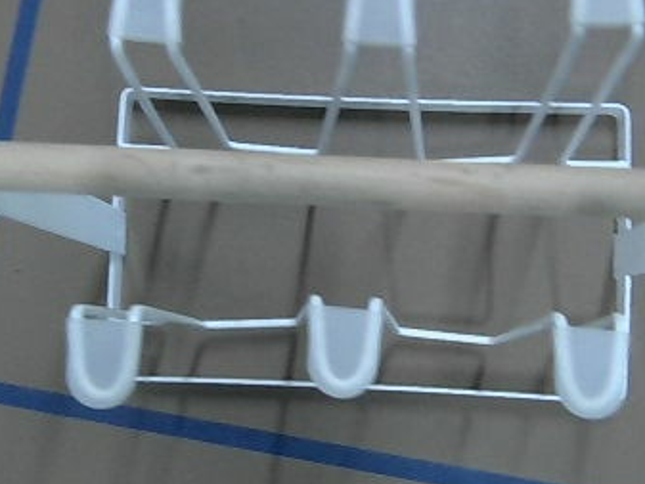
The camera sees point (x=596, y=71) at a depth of 41 centimetres.
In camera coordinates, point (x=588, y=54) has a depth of 41 centimetres.
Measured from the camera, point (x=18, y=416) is 40 centimetres away.
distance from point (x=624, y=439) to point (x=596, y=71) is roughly 17 centimetres
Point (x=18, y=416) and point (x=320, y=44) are 22 centimetres apart.
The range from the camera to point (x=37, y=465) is 40 centimetres.
